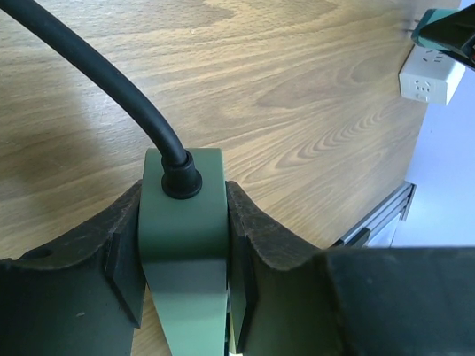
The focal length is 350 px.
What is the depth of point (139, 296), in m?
0.114
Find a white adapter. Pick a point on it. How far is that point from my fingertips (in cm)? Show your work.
Where the fingertips would meet: pixel (188, 186), depth ≈ 14.9 cm
White adapter: pixel (431, 76), depth ≈ 43.8 cm
Ahead = object depth − fingertip depth = 43.8 − 14.9 = 28.9 cm
Right of the fingertips ≈ 29.8 cm
Down from the fingertips ≈ -10.8 cm
Total distance = √(ahead² + right² + down²) = √(28.9² + 29.8² + (-10.8)²) = 42.9 cm
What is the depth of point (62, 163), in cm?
16.7
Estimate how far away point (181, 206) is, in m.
0.111
